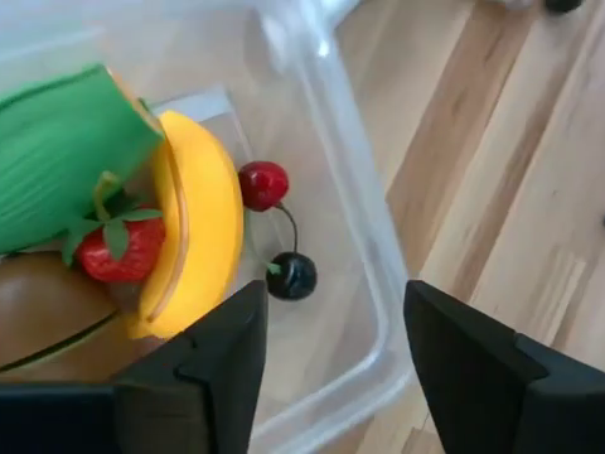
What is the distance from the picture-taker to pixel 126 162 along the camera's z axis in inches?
5.60

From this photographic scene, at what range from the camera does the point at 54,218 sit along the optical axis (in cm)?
13.6

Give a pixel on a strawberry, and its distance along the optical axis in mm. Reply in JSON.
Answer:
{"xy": [121, 247], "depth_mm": 147}

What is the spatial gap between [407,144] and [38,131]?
180 millimetres

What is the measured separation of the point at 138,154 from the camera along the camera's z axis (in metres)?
0.145

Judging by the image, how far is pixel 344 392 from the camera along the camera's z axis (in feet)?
0.785

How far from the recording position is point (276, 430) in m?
0.228

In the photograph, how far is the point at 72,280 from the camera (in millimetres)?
147

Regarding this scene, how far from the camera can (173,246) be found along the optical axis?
16.4 cm

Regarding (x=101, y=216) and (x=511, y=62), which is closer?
(x=101, y=216)

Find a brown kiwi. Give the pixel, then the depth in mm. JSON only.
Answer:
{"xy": [20, 320], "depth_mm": 137}

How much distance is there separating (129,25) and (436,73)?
6.48 inches

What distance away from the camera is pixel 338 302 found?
23.1 cm

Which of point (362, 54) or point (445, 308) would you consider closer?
point (445, 308)

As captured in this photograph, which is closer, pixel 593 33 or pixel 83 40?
pixel 83 40

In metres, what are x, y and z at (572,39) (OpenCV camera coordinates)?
(0.182, -0.126, 0.271)

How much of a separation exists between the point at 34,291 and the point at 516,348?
14.6 centimetres

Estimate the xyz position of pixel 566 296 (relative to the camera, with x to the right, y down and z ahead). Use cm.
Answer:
(19.6, 5.2, 29.9)

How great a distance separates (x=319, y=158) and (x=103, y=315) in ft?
0.415
